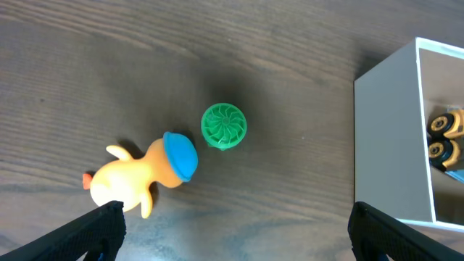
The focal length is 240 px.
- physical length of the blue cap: 4.8cm
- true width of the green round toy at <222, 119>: 5.2cm
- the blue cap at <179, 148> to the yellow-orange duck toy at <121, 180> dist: 5.9cm
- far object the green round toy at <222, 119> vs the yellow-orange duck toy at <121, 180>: the green round toy
